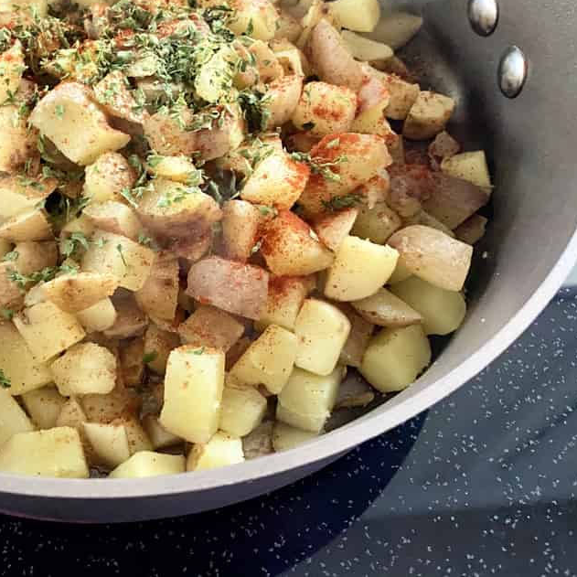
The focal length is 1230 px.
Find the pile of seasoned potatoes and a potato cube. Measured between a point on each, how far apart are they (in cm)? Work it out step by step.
Pile of seasoned potatoes: at (116, 211), depth ≈ 36.6 cm
Potato cube: at (193, 392), depth ≈ 34.3 cm
Offset in the image plane ≈ 5.4 cm
Depth offset = 36.6 − 34.3 = 2.3 cm
Distance = √(offset in the image plane² + depth offset²) = √(5.4² + 2.3²) = 5.9 cm
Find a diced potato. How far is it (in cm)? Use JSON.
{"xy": [42, 454], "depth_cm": 34.0}
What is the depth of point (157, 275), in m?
0.373
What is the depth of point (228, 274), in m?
0.363
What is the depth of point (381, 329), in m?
0.384
